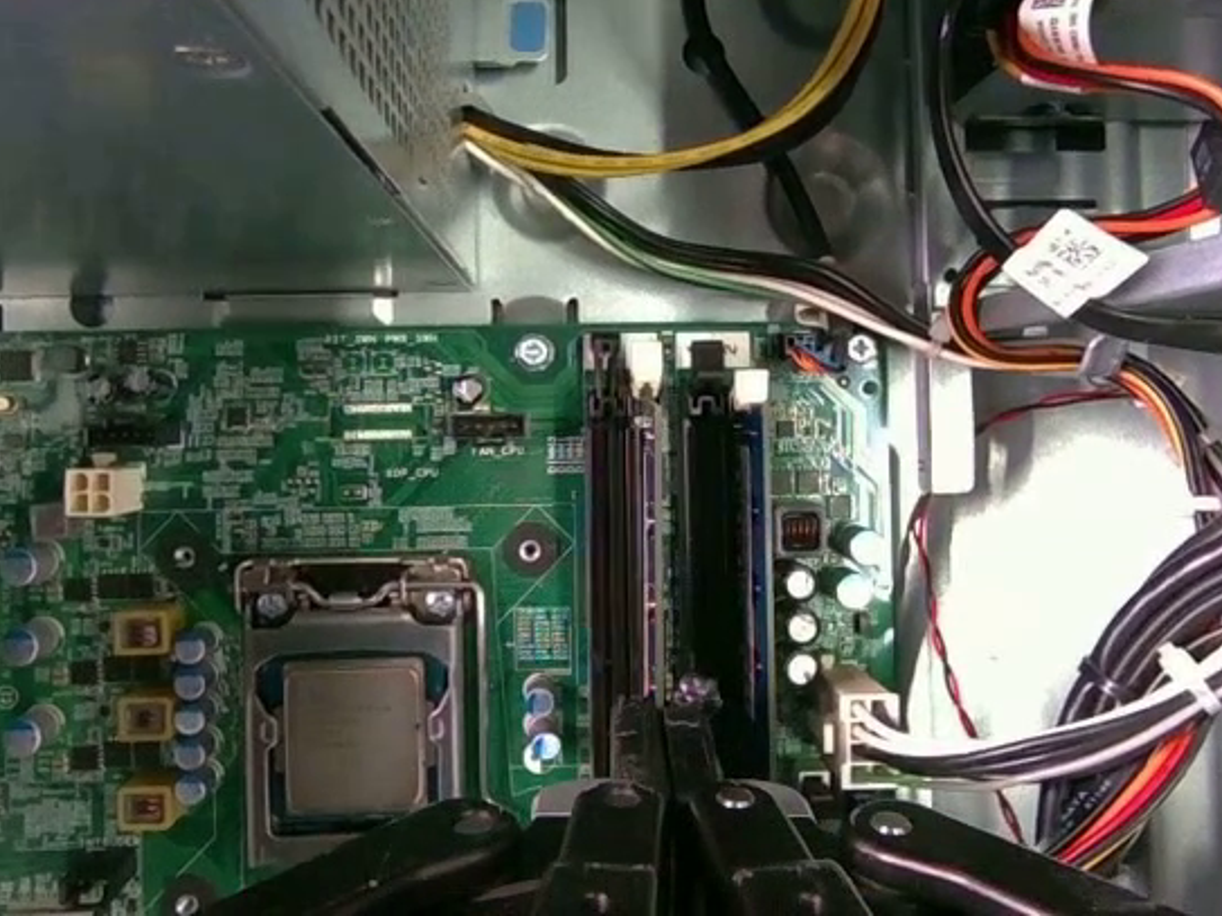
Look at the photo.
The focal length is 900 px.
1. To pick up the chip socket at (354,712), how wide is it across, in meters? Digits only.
0.030
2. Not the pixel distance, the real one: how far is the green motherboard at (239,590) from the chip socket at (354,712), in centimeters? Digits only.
3.6
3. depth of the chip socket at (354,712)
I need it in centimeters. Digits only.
18.8
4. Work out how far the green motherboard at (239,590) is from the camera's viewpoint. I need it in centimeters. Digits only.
19.0
